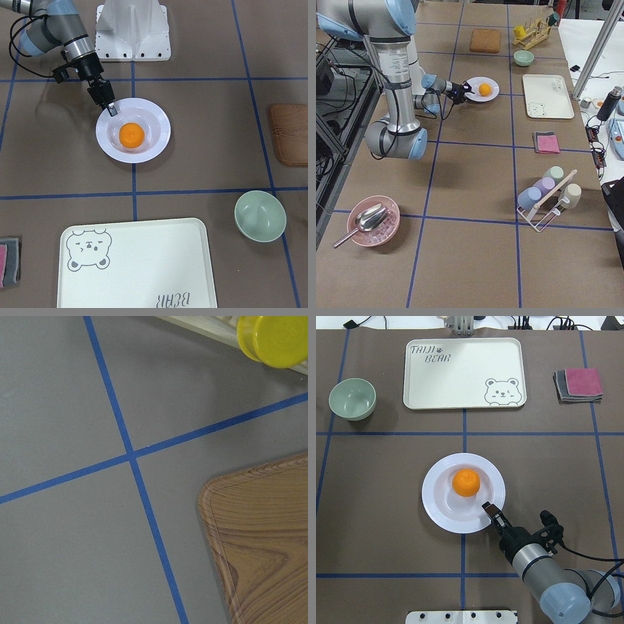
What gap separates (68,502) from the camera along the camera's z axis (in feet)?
1.36

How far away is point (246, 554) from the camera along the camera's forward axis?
1.225 feet

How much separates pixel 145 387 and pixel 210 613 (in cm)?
31.3

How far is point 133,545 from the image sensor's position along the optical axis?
40.3cm

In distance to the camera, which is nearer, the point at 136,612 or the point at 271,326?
the point at 271,326

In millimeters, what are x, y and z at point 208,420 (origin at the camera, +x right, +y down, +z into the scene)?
(72, -66, 397)

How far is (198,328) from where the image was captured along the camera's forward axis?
38.8 cm

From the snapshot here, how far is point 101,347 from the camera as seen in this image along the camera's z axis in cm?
41.4

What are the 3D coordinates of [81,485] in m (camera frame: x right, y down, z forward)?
(-0.101, 0.022, 0.413)

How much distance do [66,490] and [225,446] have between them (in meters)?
0.23

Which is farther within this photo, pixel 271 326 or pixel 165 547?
pixel 165 547

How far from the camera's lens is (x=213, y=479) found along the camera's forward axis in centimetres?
38.4

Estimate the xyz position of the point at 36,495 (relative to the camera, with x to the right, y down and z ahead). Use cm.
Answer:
(-16.6, 3.6, 41.9)

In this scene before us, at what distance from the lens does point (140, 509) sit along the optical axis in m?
0.40

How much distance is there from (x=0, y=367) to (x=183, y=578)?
1.294ft

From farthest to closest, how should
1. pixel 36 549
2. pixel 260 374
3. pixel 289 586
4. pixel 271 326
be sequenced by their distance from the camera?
pixel 36 549 → pixel 260 374 → pixel 289 586 → pixel 271 326

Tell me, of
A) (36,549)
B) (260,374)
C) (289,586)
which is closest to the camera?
(289,586)

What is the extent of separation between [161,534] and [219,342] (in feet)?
0.88

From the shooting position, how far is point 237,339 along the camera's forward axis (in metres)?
0.37

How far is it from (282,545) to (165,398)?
24.0cm

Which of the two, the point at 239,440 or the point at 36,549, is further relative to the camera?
the point at 36,549

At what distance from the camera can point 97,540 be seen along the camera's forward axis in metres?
0.41

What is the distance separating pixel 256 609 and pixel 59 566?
26.6cm
